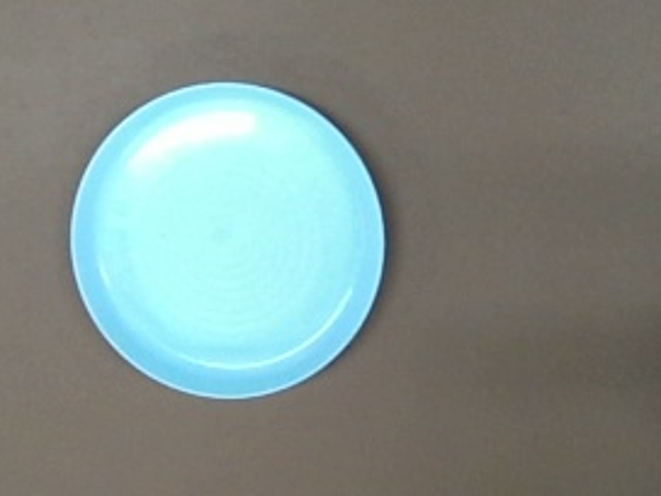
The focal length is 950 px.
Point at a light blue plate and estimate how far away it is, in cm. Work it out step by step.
Location: (227, 212)
Opposite edges: (227, 83), (227, 397)
Apparent span = 397 - 83 = 314 px
Physical span ≈ 18.5 cm
Distance from the camera = focal length · physical span / apparent span = 950 · 18.5 / 314 = 56.0 cm
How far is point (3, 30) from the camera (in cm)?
57.7
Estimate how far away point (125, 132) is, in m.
0.555
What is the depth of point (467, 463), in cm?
56.3
